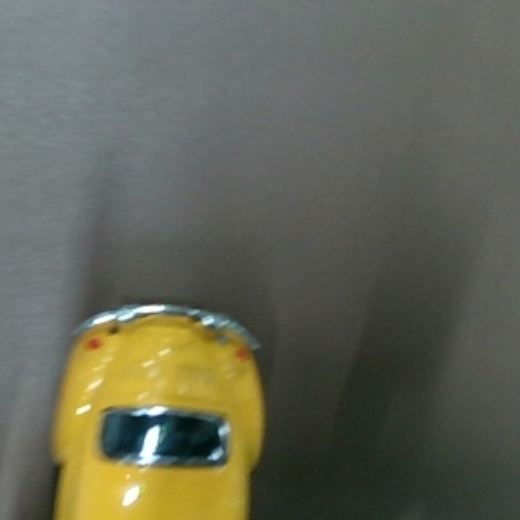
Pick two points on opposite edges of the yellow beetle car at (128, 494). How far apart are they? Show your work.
True size ≈ 3.8 cm
Opposite edges: (56, 488), (249, 504)
Size in pixels = √((249 - 56)² + (504 - 488)²) = 194 px
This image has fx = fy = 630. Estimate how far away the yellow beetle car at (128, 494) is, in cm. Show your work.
Distance from the camera = focal length × true size / size in pixels = 630 × 3.8 / 194 = 12.3 cm
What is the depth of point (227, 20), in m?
0.13
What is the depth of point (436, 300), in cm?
14.3
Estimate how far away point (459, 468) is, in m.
0.15
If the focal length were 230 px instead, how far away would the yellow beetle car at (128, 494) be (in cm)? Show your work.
Distance from the camera = focal length × true size / size in pixels = 230 × 3.8 / 194 = 4.5 cm
